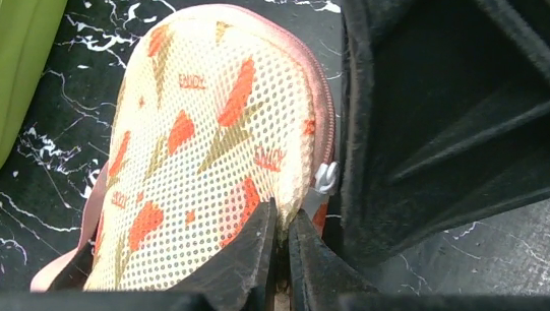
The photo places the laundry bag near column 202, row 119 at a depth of 18 cm.
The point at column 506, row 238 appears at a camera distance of 25 cm.
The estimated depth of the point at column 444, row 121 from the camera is 11 cm.
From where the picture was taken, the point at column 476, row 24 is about 9 cm away.
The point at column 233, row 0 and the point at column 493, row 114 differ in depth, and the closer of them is the point at column 493, row 114.
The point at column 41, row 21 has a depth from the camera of 36 cm.
